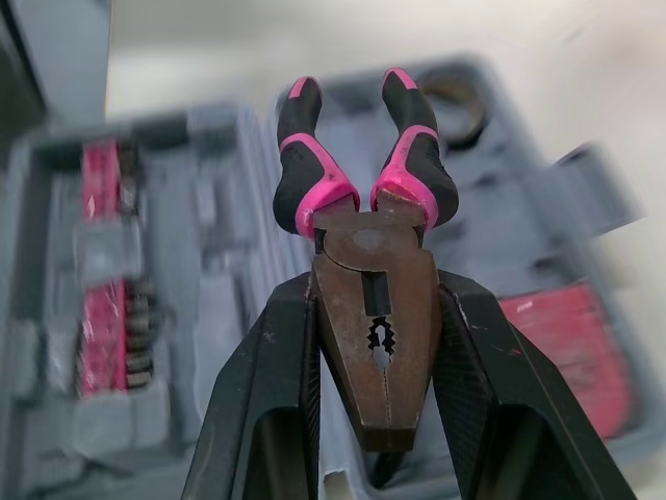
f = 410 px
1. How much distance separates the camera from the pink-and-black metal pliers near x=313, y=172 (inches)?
4.2 inches
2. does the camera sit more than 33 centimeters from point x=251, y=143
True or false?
false
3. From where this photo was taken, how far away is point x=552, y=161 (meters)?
0.215 meters
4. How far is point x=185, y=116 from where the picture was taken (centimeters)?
20.9 centimeters
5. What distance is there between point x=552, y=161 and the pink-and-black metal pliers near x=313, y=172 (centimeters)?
16.5 centimeters
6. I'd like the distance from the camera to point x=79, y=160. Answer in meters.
0.212 meters
